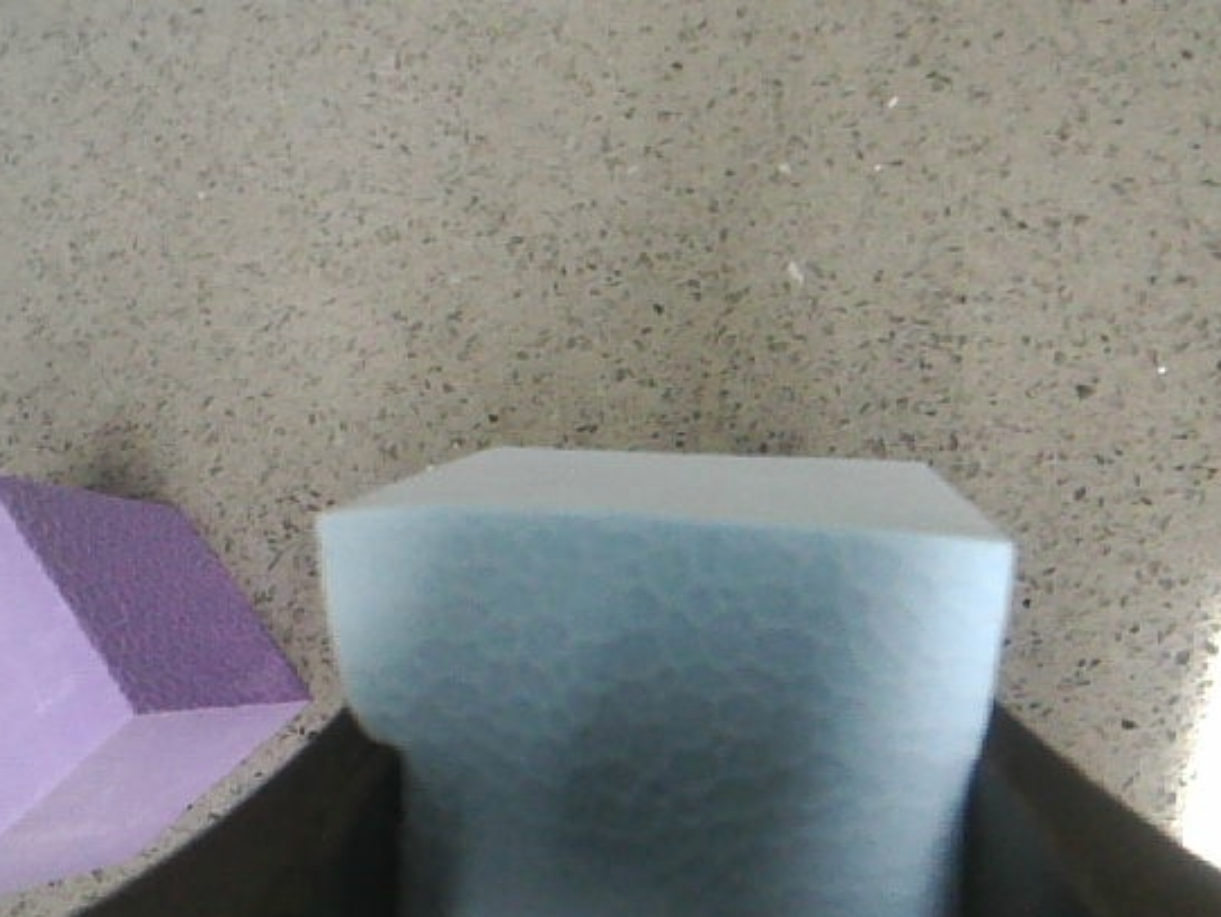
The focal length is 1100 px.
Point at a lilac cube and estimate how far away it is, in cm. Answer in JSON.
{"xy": [116, 674], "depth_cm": 20.2}
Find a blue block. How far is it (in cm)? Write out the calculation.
Location: (681, 688)
Edges: (406, 766), (972, 766)
Size in the image = 972 − 406 = 566 px
Physical size ≈ 4.9 cm
Depth = focal length × physical size ÷ size in the image = 1100 × 4.9 ÷ 566 = 9.5 cm
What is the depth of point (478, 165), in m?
0.268
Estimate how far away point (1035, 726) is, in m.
0.222
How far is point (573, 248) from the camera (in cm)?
26.0
